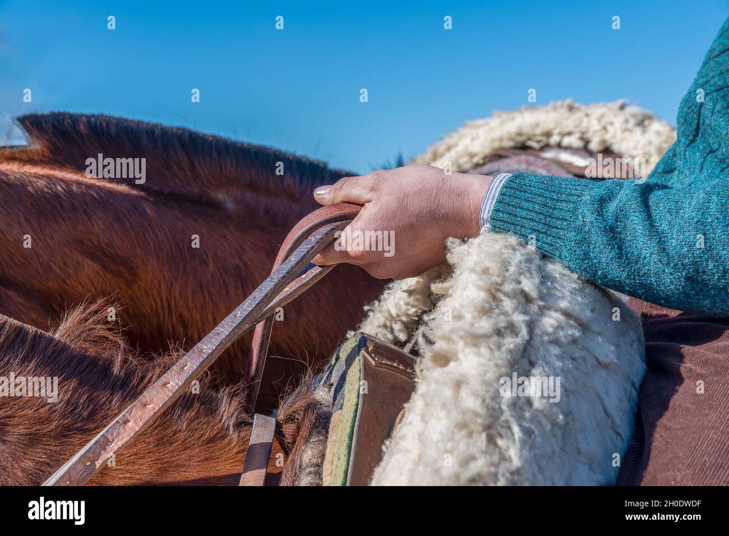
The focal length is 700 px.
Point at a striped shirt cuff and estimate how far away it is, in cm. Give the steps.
Position in the image: (492, 197)
Endpoints: (481, 226), (502, 172)
Apparent span = √((502 − 481)² + (226 − 172)²) = 58 px
Real span ≈ 5.5 cm
Distance from the camera = focal length × real span / apparent span = 700 × 5.5 / 58 = 66.4 cm
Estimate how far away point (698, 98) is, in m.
0.705
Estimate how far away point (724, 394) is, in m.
0.597
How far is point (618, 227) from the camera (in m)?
0.624
